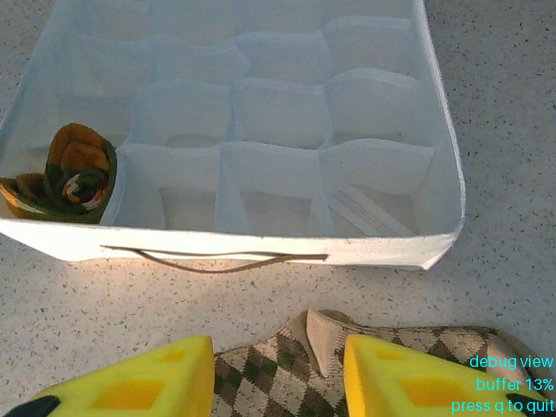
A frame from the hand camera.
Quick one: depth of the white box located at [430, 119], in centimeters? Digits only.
27.6
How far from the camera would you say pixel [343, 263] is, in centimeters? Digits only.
31.3
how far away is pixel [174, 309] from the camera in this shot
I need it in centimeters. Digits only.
32.7
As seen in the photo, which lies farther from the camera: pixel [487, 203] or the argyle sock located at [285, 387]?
pixel [487, 203]
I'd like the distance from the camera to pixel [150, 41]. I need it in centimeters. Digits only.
34.5
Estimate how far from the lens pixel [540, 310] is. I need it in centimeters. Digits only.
29.8
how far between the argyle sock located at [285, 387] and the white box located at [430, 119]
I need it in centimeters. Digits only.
22.1
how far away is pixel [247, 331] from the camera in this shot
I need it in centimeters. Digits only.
31.3
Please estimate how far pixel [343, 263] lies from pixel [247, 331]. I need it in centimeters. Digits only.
9.5
